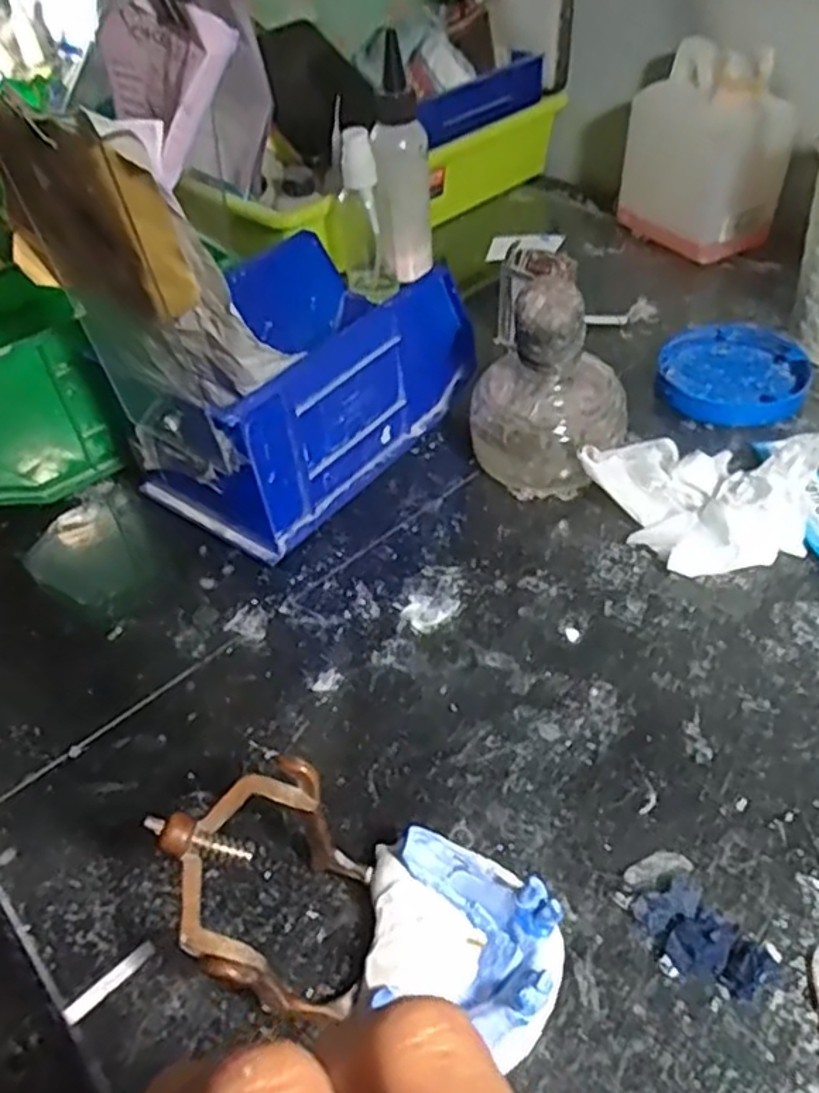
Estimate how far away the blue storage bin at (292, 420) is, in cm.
42.4
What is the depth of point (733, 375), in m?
0.458
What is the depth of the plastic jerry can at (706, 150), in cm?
55.0
